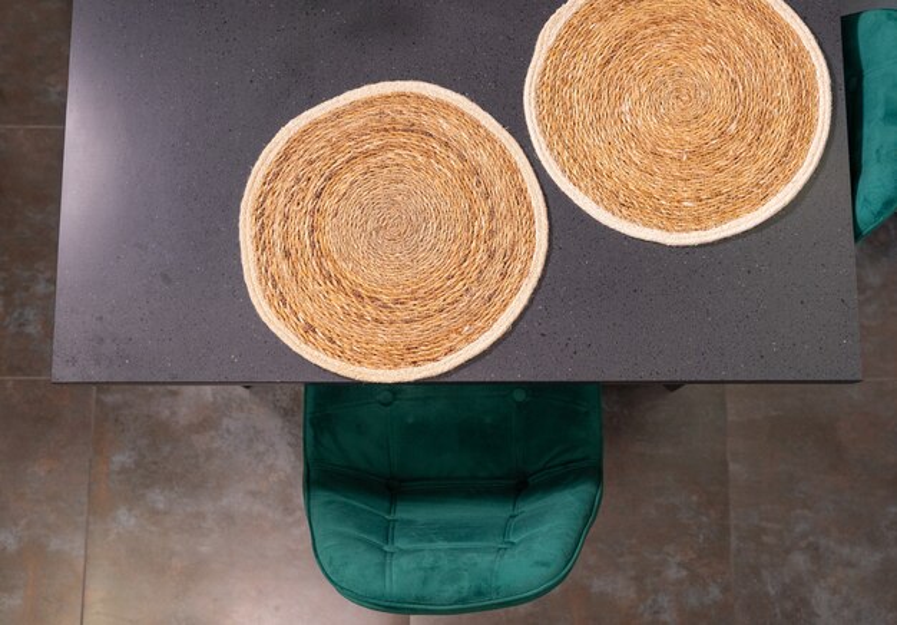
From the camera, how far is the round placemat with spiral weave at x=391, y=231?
about 168 centimetres
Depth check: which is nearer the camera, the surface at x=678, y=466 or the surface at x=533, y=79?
the surface at x=533, y=79
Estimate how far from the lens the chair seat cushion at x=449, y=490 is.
about 189 centimetres
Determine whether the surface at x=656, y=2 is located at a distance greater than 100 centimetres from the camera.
yep
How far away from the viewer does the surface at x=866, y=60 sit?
about 174 centimetres
